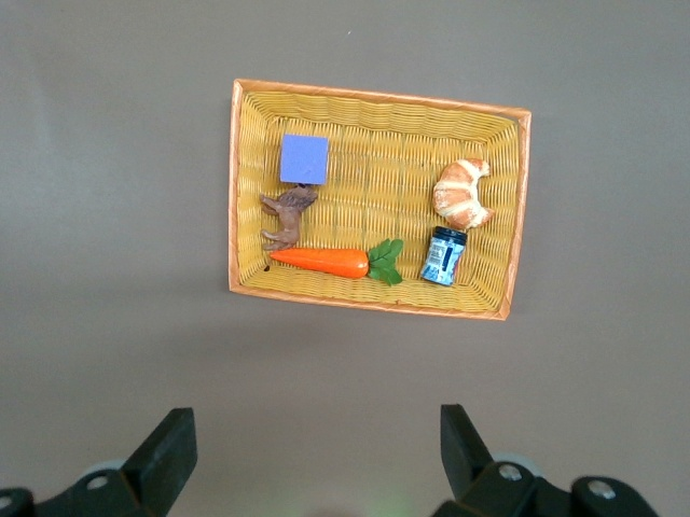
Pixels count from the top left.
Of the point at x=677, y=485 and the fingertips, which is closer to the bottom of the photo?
The point at x=677, y=485 is closer to the bottom edge than the fingertips.

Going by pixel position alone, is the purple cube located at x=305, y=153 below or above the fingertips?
In the picture, the purple cube located at x=305, y=153 is above the fingertips.

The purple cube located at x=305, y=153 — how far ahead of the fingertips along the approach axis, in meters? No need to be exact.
0.40 meters.

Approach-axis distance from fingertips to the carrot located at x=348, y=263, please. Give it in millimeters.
I'd say 435 millimeters.

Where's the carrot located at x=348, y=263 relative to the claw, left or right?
Right!

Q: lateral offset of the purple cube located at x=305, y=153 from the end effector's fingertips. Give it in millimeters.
For the purple cube located at x=305, y=153: 40 millimeters left.

